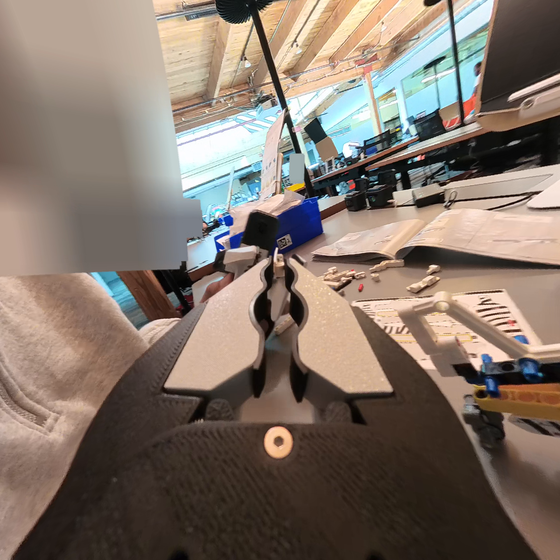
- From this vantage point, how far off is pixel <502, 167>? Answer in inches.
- 59.1 in
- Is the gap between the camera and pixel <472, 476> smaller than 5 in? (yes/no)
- yes
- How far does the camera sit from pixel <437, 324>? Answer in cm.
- 21.6 cm
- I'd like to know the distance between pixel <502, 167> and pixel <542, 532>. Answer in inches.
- 82.3 in
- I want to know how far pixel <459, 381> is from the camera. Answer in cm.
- 16.6 cm
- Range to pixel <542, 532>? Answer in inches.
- 3.9 in
